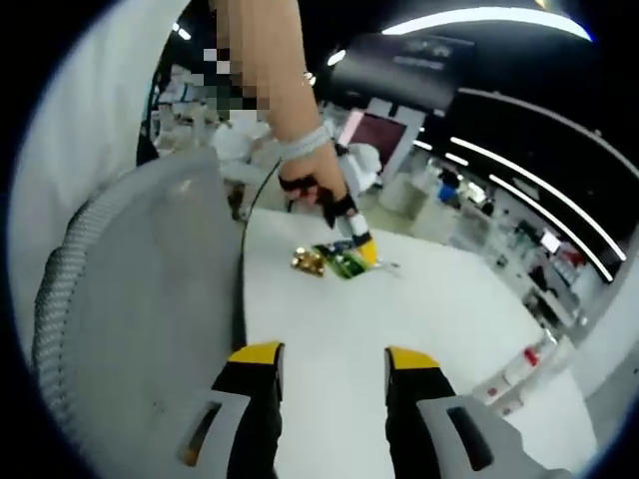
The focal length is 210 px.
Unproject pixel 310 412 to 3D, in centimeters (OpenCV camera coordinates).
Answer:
(-2.5, 17.4, 17.6)

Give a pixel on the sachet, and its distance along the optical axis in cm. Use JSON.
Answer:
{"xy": [344, 262], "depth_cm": 44.5}

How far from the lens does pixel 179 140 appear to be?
1574 millimetres

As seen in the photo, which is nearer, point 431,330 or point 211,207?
point 211,207

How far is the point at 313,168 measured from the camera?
25.7 centimetres

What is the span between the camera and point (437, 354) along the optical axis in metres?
0.310

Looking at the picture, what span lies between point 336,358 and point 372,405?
0.080 meters

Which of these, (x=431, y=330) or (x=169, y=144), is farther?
(x=169, y=144)

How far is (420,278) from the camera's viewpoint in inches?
20.50

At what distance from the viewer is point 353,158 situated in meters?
0.306

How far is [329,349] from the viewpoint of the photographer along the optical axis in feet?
0.849

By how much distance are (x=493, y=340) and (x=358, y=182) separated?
0.517 metres

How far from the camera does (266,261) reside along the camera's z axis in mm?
358

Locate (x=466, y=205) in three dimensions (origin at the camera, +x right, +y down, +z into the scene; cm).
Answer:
(127.3, -42.7, 169.7)

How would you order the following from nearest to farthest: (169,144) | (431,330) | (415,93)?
(431,330) < (415,93) < (169,144)

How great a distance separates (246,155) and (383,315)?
5.248ft

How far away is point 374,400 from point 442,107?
0.687 m

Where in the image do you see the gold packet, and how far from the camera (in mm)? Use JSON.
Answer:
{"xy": [307, 261], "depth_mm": 400}

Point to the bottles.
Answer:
(519, 373)

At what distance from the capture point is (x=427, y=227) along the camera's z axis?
8.994ft
